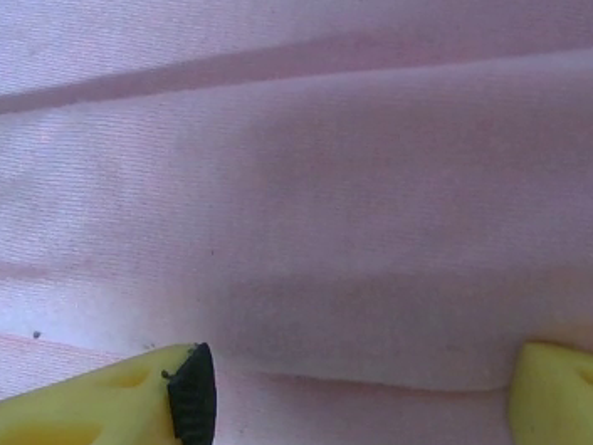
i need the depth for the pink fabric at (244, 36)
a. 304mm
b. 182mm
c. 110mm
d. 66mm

c

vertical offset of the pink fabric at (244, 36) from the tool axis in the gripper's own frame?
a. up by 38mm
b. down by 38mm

a

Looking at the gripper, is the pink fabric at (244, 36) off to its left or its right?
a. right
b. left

b

